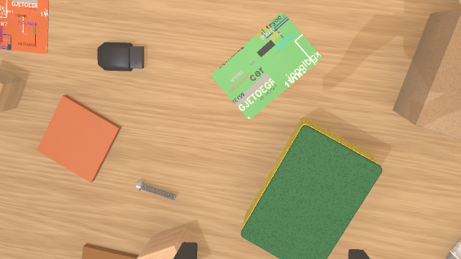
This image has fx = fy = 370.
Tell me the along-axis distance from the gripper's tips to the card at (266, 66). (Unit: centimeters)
~17.5 centimeters.
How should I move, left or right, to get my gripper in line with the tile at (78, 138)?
Left.
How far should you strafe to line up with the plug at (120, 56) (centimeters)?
Left by 12.8 centimeters.
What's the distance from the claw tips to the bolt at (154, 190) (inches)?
~8.6 inches.
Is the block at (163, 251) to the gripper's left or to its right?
Left.
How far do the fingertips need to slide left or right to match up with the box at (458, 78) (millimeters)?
Right by 133 millimeters.
